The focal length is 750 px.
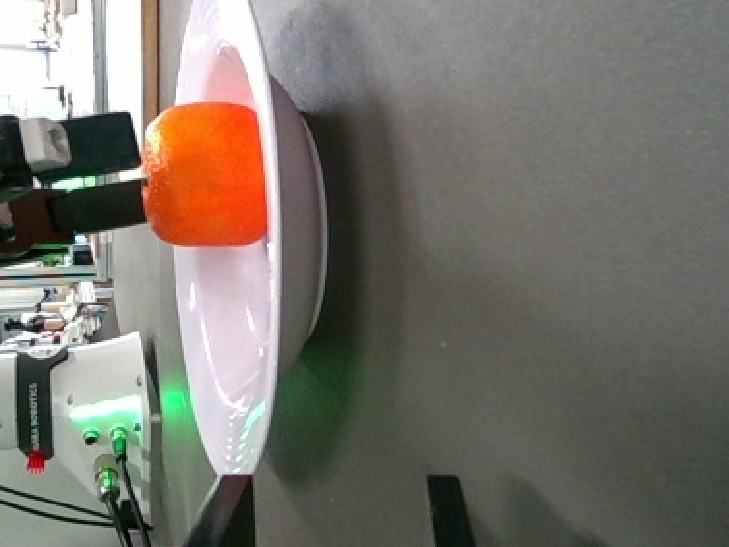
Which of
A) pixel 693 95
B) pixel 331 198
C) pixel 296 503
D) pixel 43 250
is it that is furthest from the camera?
pixel 43 250

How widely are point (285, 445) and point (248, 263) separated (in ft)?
0.293

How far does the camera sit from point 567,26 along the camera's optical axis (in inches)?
5.96

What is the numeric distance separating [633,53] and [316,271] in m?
0.163

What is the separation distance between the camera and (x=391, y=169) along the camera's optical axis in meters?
0.232

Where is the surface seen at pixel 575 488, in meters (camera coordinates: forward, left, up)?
(0.156, -0.044, -0.045)

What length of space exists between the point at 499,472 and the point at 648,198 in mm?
81

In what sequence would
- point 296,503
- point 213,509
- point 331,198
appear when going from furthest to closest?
1. point 296,503
2. point 331,198
3. point 213,509

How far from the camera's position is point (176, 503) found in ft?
2.454

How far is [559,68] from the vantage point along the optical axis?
155mm

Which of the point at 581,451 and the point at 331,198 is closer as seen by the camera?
the point at 581,451

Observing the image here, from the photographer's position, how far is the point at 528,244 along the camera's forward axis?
168 millimetres

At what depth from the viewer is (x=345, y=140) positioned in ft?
0.876

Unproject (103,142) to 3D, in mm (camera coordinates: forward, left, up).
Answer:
(356, 124, 63)

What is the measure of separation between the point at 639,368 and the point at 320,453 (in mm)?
193

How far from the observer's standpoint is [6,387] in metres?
0.820

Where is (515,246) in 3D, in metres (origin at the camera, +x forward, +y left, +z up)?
(0.173, -0.035, 0.006)

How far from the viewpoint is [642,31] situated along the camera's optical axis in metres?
0.132

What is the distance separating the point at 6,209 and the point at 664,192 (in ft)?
1.034

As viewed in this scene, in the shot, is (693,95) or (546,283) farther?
(546,283)

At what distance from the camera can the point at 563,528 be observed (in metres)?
0.160

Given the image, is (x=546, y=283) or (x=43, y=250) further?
(x=43, y=250)

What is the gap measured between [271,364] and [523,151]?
109mm
